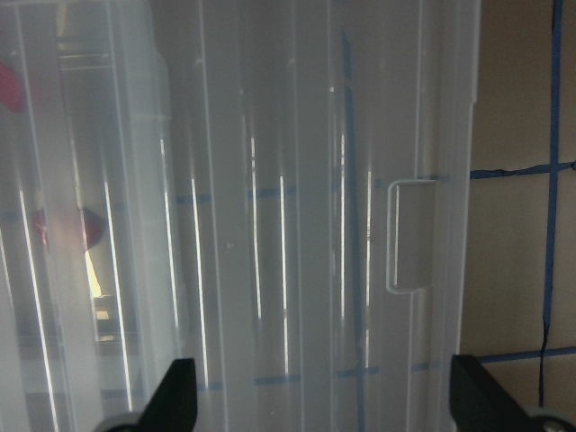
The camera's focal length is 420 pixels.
At what distance from the camera does the point at (506, 200) appear? -> 494 mm
What is the distance between the camera and the point at (543, 250)? -> 508 mm
Given the point at (538, 141) and the point at (166, 387), return the one closer to the camera. -> the point at (166, 387)
If I'm looking through this camera, how far away is the point at (477, 169)? -> 485 mm
How far is the point at (463, 379) from where the picture was taken? -> 134 mm
How far is the point at (485, 216) from where the picture was taken? -> 497 mm
Distance of the point at (477, 169) relative to the point at (543, 250)? -> 135 mm
